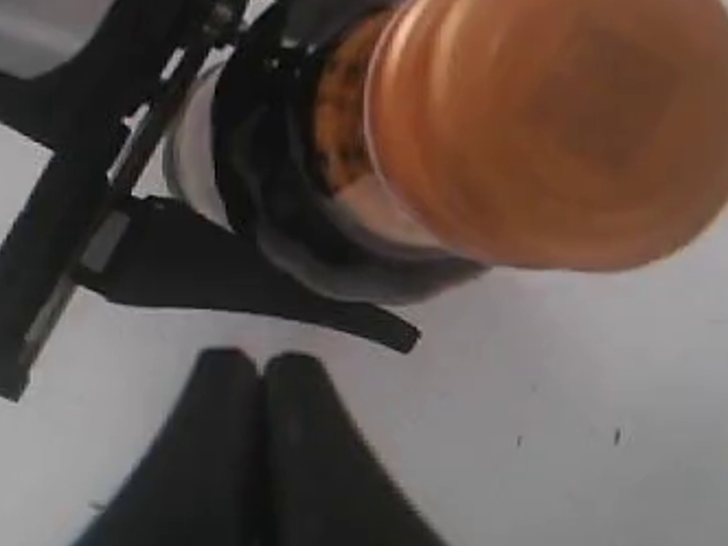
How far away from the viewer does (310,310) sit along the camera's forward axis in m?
0.24

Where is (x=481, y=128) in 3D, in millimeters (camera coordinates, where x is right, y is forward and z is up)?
(13, 122, 16)

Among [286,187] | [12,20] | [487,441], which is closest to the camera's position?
[12,20]

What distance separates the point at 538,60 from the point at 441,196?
19 mm

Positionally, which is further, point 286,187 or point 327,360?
point 327,360

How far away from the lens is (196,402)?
0.10 m

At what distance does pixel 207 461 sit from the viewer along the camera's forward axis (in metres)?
0.09

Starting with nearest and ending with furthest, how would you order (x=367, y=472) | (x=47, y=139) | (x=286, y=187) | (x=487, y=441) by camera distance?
(x=367, y=472) → (x=286, y=187) → (x=47, y=139) → (x=487, y=441)

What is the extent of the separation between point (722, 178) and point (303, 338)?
9.44 inches

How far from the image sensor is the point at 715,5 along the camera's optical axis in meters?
0.13

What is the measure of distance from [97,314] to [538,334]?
0.482 feet

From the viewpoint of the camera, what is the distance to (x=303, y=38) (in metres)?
0.20

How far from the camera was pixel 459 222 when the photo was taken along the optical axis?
0.421ft

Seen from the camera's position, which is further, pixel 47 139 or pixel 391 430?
pixel 391 430

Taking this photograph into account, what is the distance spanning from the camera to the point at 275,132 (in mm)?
191

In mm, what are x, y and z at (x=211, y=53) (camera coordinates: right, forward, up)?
(-34, 236, 49)

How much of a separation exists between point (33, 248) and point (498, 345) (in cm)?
18.8

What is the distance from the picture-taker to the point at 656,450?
0.39m

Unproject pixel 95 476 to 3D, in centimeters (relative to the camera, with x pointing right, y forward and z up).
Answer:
(-8.5, 34.4, -6.4)

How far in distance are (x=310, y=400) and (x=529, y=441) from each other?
0.28 m

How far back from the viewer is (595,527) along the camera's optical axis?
38.4 centimetres

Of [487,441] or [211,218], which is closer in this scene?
[211,218]

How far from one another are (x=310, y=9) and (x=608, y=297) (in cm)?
20.6
